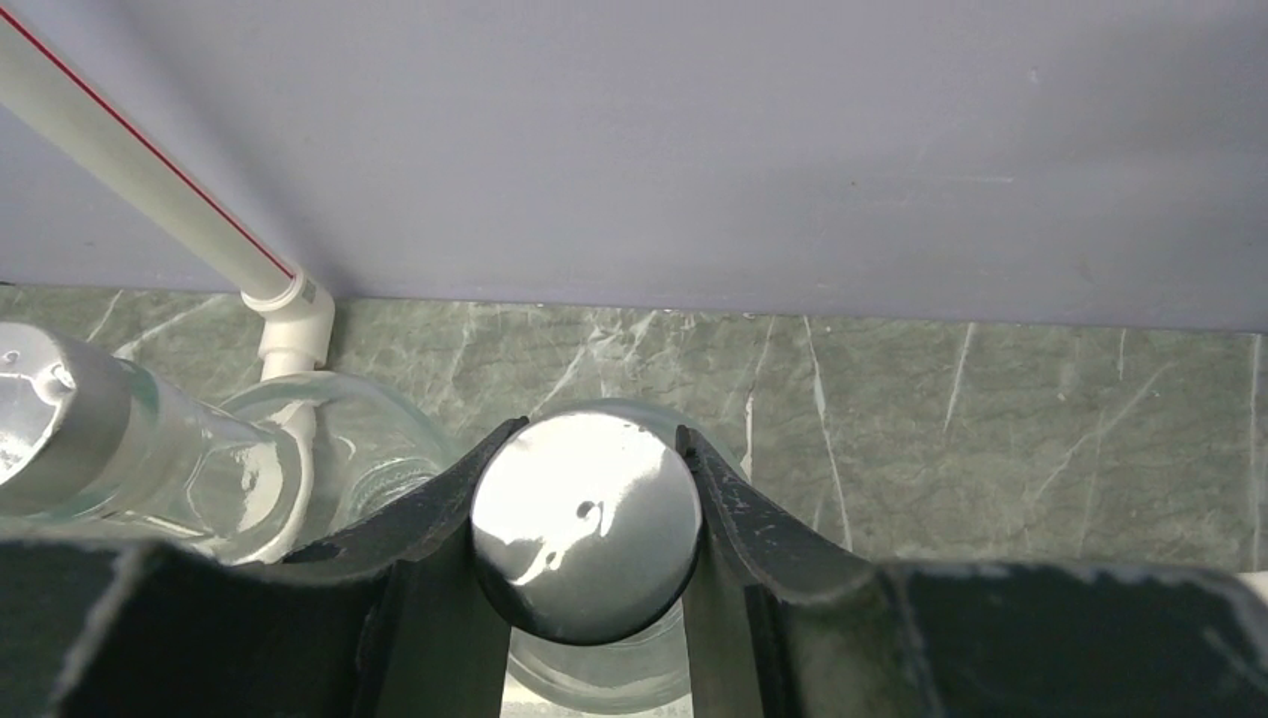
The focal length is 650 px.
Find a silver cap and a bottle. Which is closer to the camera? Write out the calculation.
Silver cap: at (588, 501), depth ≈ 9.4 cm
Bottle: at (244, 477), depth ≈ 16.1 cm
Comparison: 9.4 < 16.1
Closer: silver cap
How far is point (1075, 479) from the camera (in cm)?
32.4
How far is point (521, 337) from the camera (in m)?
0.373
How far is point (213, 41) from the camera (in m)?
0.237
